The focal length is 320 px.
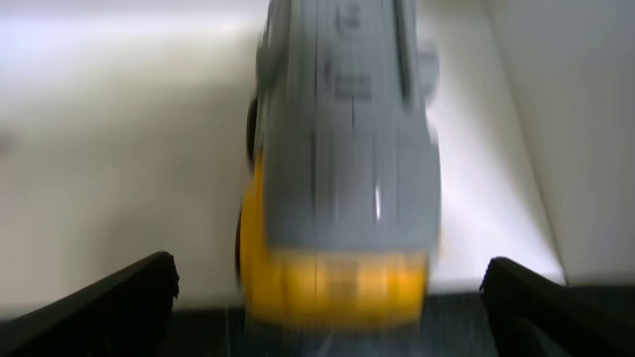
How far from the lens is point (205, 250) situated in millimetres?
126

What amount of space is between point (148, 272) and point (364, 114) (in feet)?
0.233

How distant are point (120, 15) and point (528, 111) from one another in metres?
0.210

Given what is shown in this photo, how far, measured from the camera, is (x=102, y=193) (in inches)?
5.17

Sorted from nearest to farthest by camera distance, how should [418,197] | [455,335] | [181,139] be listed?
[418,197]
[455,335]
[181,139]

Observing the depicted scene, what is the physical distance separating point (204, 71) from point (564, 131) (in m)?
0.165

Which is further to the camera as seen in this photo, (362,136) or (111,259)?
(111,259)

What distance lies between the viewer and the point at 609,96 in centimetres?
11.9

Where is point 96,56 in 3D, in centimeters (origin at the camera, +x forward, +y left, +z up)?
(15.4, 10.3, 5.9)

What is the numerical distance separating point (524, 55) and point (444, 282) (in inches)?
4.80

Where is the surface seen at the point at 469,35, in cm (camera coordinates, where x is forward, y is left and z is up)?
(17.1, -8.5, 7.7)

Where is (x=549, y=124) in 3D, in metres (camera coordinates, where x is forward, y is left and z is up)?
(0.146, -0.110, 0.025)

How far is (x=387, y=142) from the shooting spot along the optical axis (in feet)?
0.253

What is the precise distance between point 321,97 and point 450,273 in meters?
0.091

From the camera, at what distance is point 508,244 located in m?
0.133

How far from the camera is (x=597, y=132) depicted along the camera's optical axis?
124 millimetres

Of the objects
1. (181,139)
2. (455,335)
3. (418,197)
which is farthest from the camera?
(181,139)

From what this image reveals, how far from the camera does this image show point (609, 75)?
0.390ft

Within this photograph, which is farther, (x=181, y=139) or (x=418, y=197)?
(x=181, y=139)

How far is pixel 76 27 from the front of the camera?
0.159 metres

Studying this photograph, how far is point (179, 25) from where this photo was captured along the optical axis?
6.41 inches

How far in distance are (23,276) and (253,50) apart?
13.4 centimetres
